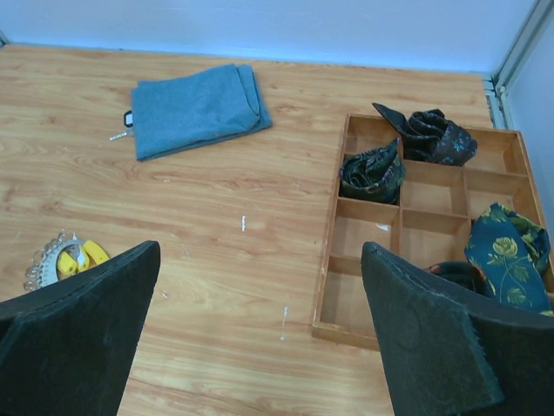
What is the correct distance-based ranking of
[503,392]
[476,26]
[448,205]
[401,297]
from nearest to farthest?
[503,392] < [401,297] < [448,205] < [476,26]

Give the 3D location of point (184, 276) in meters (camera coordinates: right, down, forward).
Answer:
(-0.125, 0.092, 0.457)

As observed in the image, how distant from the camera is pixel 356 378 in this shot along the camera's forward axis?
37.7cm

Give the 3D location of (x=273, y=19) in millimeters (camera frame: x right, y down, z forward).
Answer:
(-6, -382, 681)

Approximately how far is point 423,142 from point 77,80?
2.356ft

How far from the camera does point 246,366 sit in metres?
0.389

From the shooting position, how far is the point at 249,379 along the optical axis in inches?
15.02

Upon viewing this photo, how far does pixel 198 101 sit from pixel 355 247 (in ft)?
1.320

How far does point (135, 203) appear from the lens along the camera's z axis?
53.0 cm

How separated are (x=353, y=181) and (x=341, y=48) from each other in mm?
388

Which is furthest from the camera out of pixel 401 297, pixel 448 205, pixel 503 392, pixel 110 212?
pixel 110 212

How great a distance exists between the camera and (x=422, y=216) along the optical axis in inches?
17.62

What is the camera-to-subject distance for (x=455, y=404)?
0.251ft

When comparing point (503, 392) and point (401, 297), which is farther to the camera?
point (401, 297)

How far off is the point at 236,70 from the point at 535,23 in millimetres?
537

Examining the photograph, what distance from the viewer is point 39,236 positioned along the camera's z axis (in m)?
0.504

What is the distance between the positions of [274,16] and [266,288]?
54.3 centimetres

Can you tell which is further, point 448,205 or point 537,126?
point 537,126

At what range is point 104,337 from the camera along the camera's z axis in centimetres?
10.1

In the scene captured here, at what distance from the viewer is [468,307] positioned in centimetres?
7.8

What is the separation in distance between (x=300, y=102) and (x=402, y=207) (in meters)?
0.309

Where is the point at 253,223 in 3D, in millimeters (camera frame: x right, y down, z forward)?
(-34, 23, 498)

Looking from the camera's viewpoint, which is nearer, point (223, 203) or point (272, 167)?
point (223, 203)
